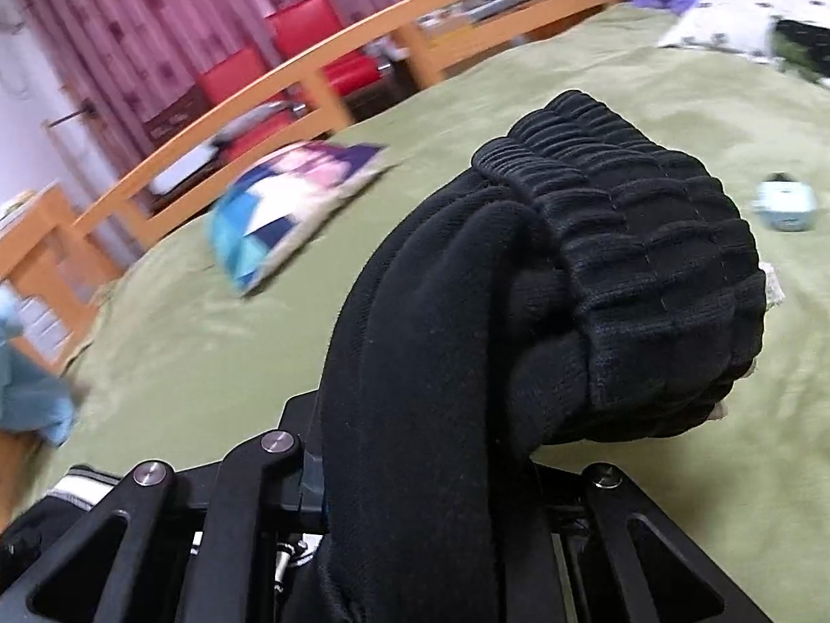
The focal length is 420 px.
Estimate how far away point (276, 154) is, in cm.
86.4
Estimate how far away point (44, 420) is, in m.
0.595
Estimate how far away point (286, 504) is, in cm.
6.8
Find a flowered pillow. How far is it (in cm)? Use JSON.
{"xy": [269, 213], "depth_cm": 67.2}
